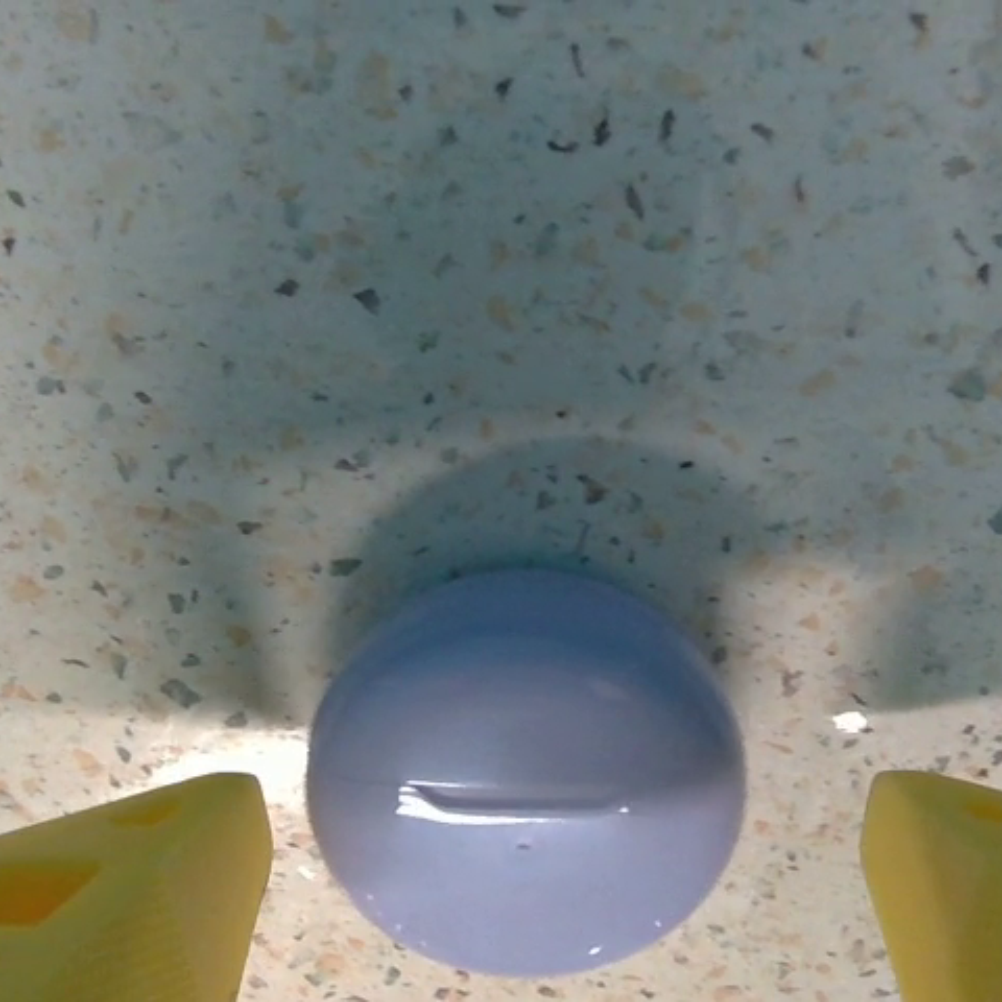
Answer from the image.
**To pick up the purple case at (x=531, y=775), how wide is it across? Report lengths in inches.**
1.8 inches

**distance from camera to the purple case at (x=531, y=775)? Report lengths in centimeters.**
8.4 centimeters

